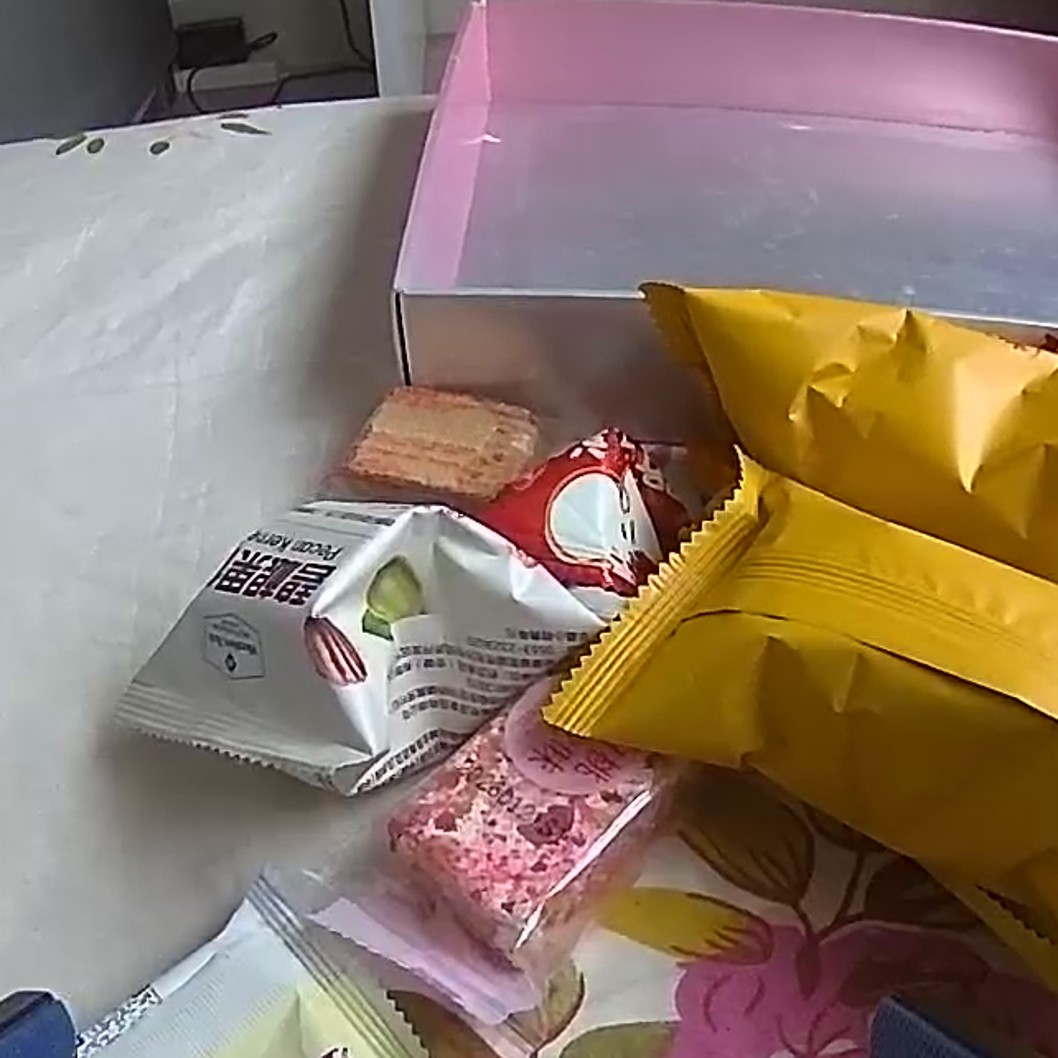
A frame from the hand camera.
As a shutter curtain closes across the frame starting from the left, which is hidden last, the white packet seen at (348, 640) or the pink nougat bar seen at (531, 826)?
[a] the white packet
[b] the pink nougat bar
-> b
If I push the white packet seen at (348, 640) from its left side, will it move away from the centre or toward the centre of the photo?
[a] away from the centre
[b] toward the centre
-> b
If fog creeps into the image from the top edge, which of the pink nougat bar seen at (531, 826) or the white packet seen at (348, 640) is swallowed first?
[a] the pink nougat bar
[b] the white packet
-> b
Is there more horizontal room between the pink box seen at (1025, 185) and the right edge of the photo than between it and the left edge?
[a] no
[b] yes
-> a
